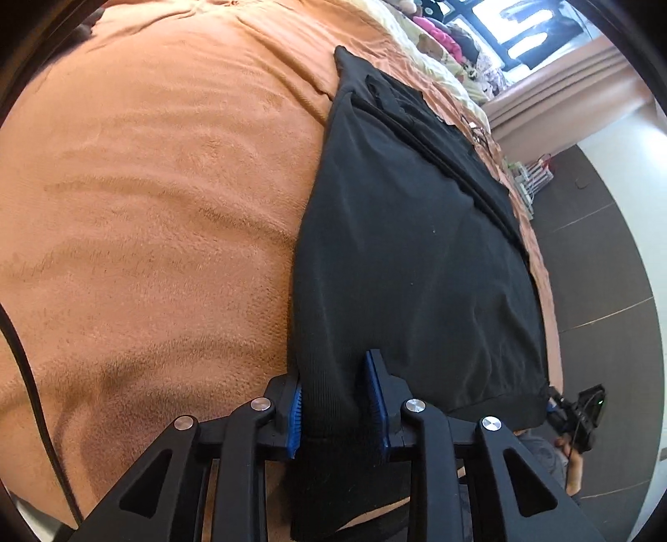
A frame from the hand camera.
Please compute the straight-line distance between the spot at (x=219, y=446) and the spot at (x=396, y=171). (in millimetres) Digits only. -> 229
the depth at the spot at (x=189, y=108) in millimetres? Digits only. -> 117
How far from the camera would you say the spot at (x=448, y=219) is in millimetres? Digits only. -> 237
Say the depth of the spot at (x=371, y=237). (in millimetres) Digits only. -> 155
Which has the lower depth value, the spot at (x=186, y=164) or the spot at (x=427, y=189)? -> spot at (x=186, y=164)
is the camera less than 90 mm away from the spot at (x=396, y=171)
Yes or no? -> no
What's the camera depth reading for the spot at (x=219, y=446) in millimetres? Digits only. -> 61
